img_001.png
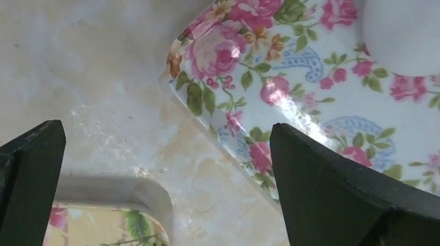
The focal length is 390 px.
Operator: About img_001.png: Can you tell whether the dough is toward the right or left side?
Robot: Right
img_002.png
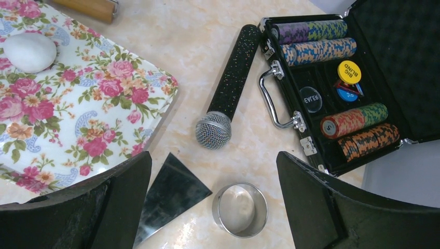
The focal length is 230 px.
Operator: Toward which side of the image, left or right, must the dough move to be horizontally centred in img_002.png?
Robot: Right
